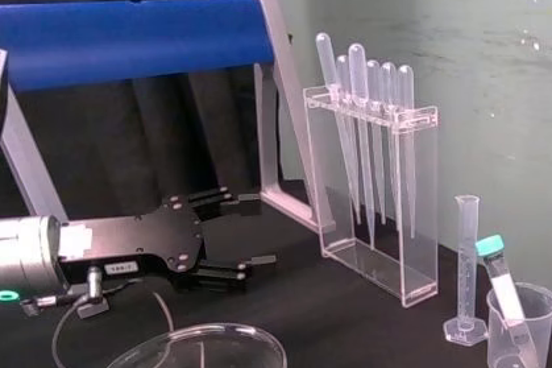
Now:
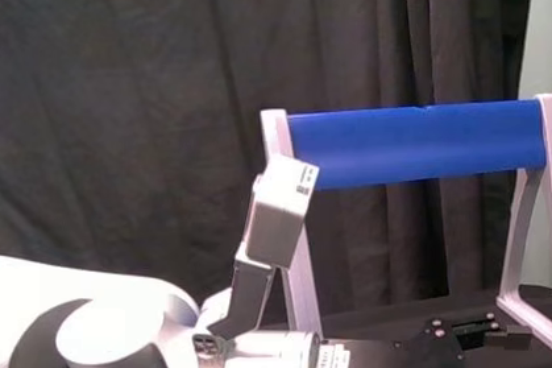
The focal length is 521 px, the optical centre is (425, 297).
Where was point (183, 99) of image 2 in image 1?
out of view
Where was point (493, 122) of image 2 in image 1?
[214, 17]
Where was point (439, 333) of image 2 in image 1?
[176, 206]
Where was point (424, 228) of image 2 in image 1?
[186, 136]
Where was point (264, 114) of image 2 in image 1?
out of view
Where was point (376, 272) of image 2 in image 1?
[143, 187]
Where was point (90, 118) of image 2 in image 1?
out of view
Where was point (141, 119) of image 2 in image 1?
out of view
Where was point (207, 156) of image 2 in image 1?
out of view
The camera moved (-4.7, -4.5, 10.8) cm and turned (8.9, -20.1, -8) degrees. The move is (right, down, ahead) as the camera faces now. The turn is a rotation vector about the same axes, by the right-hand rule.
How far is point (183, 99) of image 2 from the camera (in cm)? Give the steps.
Match in image 1: out of view, so can't triangulate
Estimated depth: about 102.9 cm
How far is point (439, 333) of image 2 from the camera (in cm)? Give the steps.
Match in image 1: (176, 206)
Lens distortion: small
Without the rotation = (176, 206) rotated by (-8.9, 20.1, 8) degrees = (385, 275)
Shift in y = 275 - 333 = -58 px
Pixels from centre = 275 - 297 = -22 px
Depth = (focal length * move down - pixels from centre * move ahead) / shift = (521 * (-4.5) - (-22) * 10.8) / (-58) = (-2344.5 - (-237.6)) / (-58) = -2106.9 / (-58) = 36.3 cm
